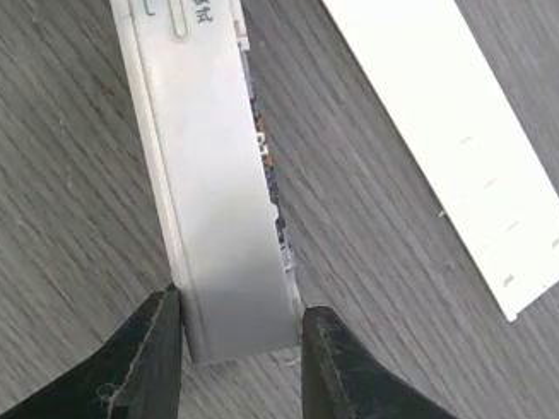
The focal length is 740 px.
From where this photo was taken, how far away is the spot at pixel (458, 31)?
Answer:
The camera is 0.189 metres from the spot at pixel (458, 31).
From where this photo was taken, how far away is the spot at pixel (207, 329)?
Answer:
The camera is 0.140 metres from the spot at pixel (207, 329).
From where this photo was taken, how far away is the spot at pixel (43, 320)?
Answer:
The camera is 0.170 metres from the spot at pixel (43, 320).
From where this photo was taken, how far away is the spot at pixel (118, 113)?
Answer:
The camera is 0.170 metres from the spot at pixel (118, 113).
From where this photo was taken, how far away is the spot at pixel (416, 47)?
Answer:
The camera is 0.186 metres from the spot at pixel (416, 47).
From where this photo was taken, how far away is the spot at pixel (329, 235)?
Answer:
The camera is 0.187 metres from the spot at pixel (329, 235).
